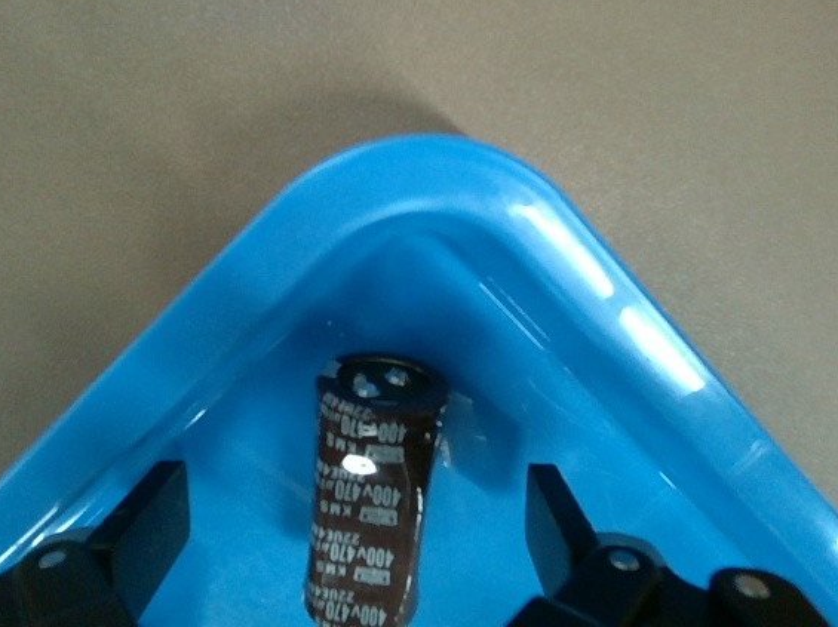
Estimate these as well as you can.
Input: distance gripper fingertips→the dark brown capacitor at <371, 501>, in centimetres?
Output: 4.5 cm
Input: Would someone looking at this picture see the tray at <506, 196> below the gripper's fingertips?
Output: no
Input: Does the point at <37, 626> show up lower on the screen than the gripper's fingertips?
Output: yes
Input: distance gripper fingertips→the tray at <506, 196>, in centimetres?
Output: 10.4 cm
